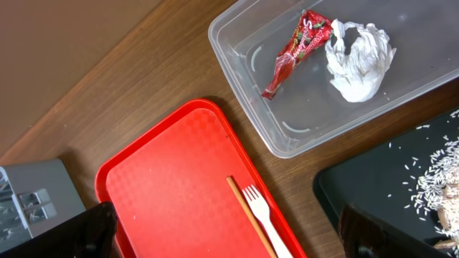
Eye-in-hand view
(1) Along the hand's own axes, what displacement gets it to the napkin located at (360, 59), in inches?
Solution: 6.4 inches right, 1.2 inches up, 8.9 inches forward
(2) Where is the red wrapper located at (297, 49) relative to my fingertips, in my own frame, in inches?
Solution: 3.9 inches right, 1.5 inches up, 10.8 inches forward
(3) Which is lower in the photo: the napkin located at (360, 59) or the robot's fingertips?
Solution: the robot's fingertips
